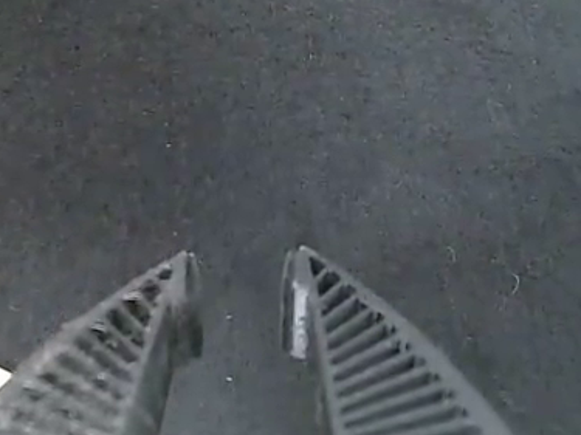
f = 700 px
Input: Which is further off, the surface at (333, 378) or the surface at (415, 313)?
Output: The surface at (415, 313).
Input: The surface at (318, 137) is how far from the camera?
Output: Approximately 7.8 in.
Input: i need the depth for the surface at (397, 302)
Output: 7.4 in from the camera.
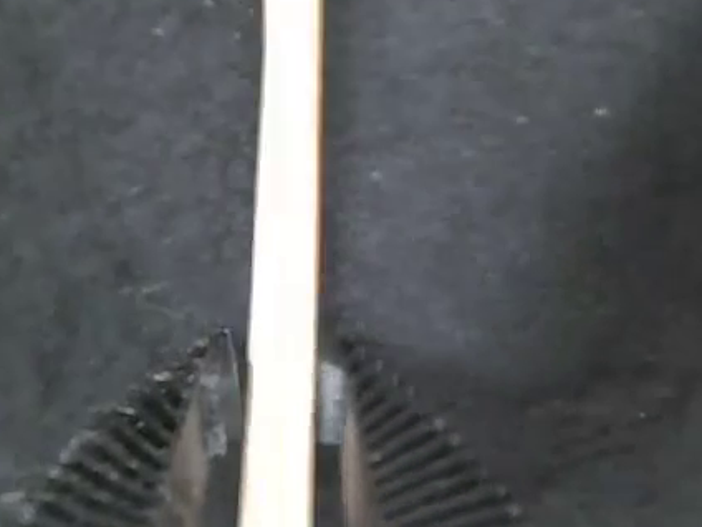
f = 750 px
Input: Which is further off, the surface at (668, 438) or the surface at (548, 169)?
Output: The surface at (668, 438).
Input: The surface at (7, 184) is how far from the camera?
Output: Approximately 4.0 in.
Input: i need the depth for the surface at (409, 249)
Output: 4.4 in from the camera.
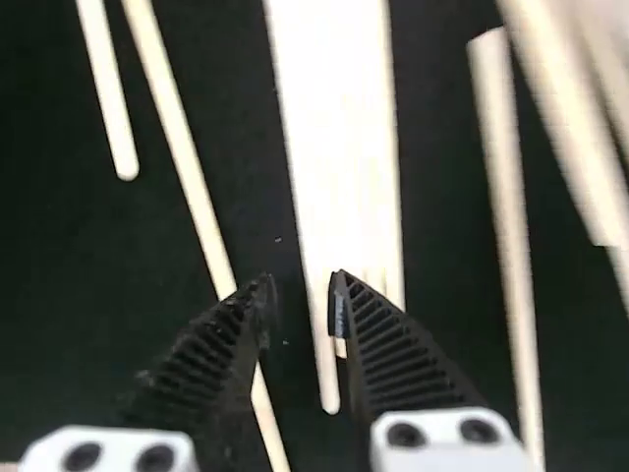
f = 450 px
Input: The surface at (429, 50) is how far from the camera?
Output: Approximately 5.0 in.
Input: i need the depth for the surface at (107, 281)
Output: 5.4 in from the camera.
